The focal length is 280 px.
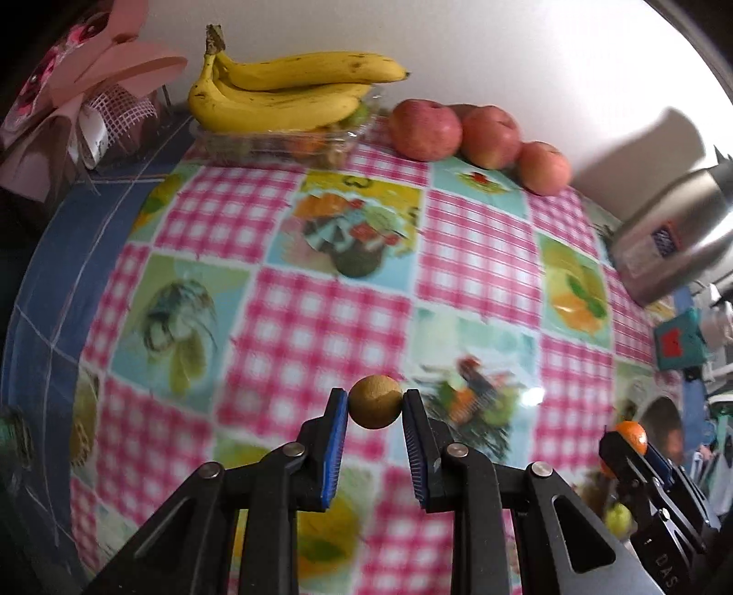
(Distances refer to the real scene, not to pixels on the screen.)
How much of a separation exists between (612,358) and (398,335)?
25.3cm

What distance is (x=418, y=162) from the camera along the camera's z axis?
10.68 inches

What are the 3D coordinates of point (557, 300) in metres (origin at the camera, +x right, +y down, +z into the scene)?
(0.185, -0.022, 0.235)

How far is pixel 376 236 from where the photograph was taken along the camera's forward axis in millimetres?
227

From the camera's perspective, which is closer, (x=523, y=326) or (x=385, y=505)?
(x=385, y=505)

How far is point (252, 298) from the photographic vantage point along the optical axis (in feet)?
0.659

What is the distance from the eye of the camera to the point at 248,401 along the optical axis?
0.584 ft

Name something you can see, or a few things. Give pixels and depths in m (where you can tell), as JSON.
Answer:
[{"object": "clear plastic box", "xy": [293, 142]}, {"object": "checked tablecloth", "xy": [312, 321], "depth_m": 0.201}, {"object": "small round brownish-yellow fruit", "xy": [376, 401], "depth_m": 0.117}]

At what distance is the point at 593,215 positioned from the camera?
0.983 feet

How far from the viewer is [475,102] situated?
0.818 feet

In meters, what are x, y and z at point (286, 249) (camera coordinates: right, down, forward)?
(-0.068, -0.058, 0.214)

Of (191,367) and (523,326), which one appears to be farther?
(523,326)

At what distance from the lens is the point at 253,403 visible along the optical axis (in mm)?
178

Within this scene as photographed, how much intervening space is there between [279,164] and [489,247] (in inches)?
8.66

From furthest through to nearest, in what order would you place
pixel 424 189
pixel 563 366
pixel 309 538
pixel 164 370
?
pixel 424 189 > pixel 563 366 > pixel 164 370 > pixel 309 538

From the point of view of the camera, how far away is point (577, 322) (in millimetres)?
232

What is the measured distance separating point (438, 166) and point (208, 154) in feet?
0.879

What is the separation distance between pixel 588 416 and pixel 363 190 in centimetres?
31.2
